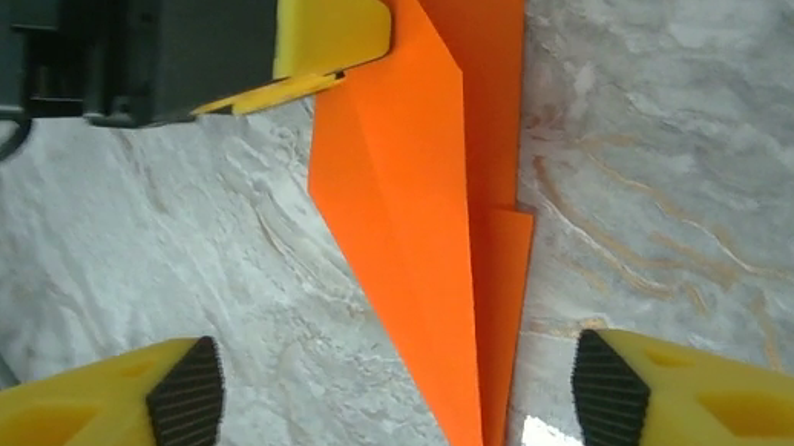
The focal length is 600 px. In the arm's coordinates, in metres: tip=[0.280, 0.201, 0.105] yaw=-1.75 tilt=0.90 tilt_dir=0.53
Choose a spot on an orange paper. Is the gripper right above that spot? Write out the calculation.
Orange paper: pixel (414, 150)
Going straight down, the gripper lands at: (611, 311)
Error right in the picture ~ -0.048 m
Error up in the picture ~ 0.048 m
Picture right, in the arm's axes = (cos(yaw), sin(yaw)) = (cos(-1.75), sin(-1.75)) = (-0.178, -0.984)
Picture up, in the arm's axes = (-sin(yaw), cos(yaw)) = (0.984, -0.178)
Move = error right * picture right + error up * picture up = -0.048 * (-0.178, -0.984) + 0.048 * (0.984, -0.178) = (0.056, 0.039) m
Target = tip + move = (0.280, 0.201) + (0.056, 0.039) = (0.336, 0.240) m
Length of the move = sqrt(0.056**2 + 0.039**2) = 0.068 m
Lined up (within 0.02 m)? 0.068 >= 0.02, so no
